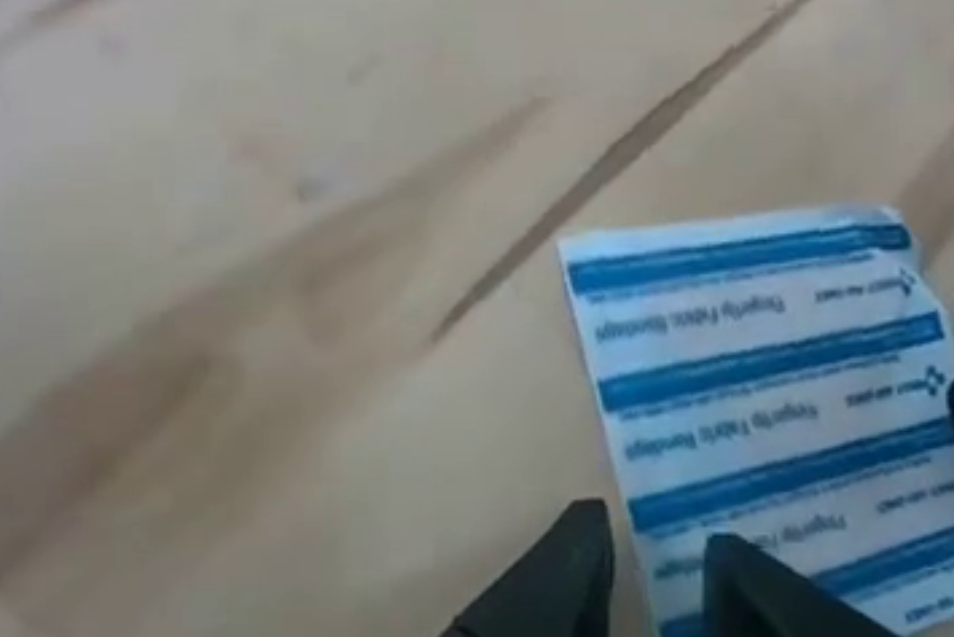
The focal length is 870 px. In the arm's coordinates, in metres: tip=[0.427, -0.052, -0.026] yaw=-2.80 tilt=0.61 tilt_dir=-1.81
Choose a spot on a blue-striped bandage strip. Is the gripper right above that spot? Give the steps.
Blue-striped bandage strip: at (791, 450)
Going straight down, the gripper lands at: (646, 567)
Offset right in the picture ~ 0.025 m
Offset up in the picture ~ 0.016 m
Picture right, in the arm's axes = (cos(yaw), sin(yaw)) = (cos(-2.80), sin(-2.80)) = (-0.942, -0.335)
Picture up, in the arm's axes = (-sin(yaw), cos(yaw)) = (0.335, -0.942)
Move = offset right * picture right + offset up * picture up = 0.025 * (-0.942, -0.335) + 0.016 * (0.335, -0.942) = (-0.018, -0.023) m
Goal = tip + move = (0.427, -0.052) + (-0.018, -0.023) = (0.409, -0.075) m
Distance to move = sqrt((-0.018)**2 + (-0.023)**2) = 0.029 m
Lined up (within 0.02 m)? 0.029 >= 0.02, so no
